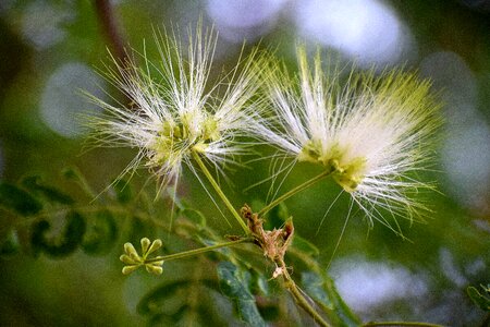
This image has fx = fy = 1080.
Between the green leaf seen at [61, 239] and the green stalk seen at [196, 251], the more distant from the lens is the green leaf.
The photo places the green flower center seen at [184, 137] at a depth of 0.350 m.
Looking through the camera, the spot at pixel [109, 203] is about 0.390 m away.
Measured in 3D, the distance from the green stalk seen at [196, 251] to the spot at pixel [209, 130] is 0.051 m.
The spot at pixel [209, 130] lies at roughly 0.351 m from the camera.
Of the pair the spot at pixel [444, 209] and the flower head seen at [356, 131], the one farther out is the spot at pixel [444, 209].
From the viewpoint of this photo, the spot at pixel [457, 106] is 0.518 m away.
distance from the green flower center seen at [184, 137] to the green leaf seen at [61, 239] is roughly 0.063 m
